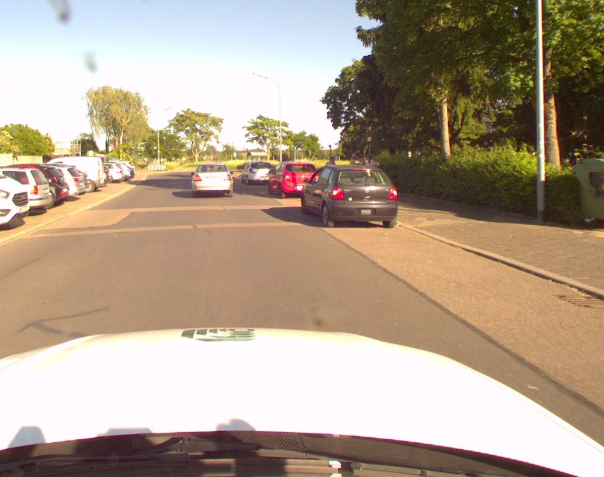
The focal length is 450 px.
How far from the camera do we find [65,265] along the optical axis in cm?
659

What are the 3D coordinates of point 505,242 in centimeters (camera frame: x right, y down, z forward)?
(365, -1, 943)

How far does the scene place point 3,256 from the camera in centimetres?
719

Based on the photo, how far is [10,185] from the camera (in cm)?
963

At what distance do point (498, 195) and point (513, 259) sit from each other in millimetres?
5696

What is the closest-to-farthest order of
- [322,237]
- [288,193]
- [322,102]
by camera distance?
[322,237] → [288,193] → [322,102]

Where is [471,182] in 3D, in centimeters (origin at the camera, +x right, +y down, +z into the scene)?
(477, -170, 1426)

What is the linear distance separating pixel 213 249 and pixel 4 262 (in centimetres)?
356

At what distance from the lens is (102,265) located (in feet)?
21.6

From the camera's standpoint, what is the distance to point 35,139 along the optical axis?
30.0m

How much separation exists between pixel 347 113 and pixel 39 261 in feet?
164

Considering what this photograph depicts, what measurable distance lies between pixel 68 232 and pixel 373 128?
4328 centimetres

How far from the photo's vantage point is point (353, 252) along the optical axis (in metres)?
8.01

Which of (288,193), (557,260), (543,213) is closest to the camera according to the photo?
(557,260)

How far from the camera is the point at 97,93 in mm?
59243

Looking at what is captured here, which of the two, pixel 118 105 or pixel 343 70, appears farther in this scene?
pixel 118 105

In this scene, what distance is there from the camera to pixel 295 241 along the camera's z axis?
29.3 feet

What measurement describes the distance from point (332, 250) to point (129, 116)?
182 ft

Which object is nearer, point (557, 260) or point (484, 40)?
point (557, 260)

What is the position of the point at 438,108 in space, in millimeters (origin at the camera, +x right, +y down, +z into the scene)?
(6933, -6783, 24504)

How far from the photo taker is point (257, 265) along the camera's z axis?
678 centimetres

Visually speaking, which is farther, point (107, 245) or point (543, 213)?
point (543, 213)

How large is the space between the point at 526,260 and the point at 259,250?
4.14m
